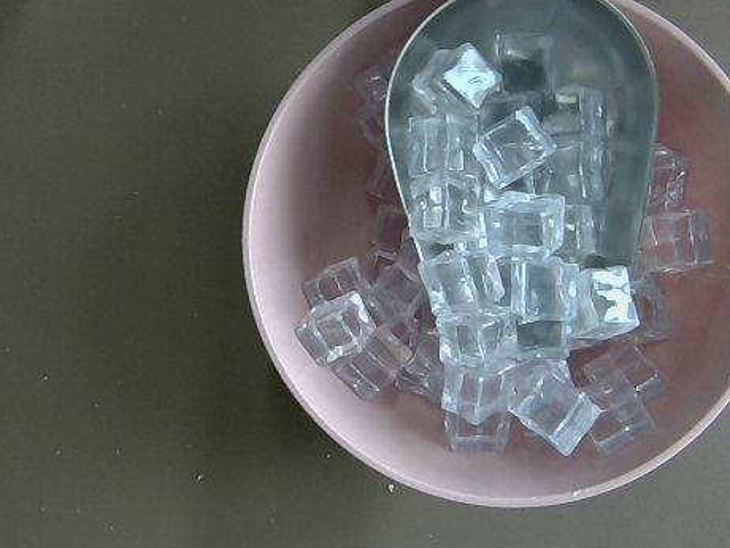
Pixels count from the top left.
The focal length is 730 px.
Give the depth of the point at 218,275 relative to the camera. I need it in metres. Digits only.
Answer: 0.382
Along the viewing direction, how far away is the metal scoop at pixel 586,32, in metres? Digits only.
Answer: 0.263
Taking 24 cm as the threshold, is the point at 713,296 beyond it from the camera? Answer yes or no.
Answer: Yes
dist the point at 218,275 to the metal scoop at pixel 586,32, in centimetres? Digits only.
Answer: 21.5
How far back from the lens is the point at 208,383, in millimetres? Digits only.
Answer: 381
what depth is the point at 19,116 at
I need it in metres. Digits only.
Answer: 0.394
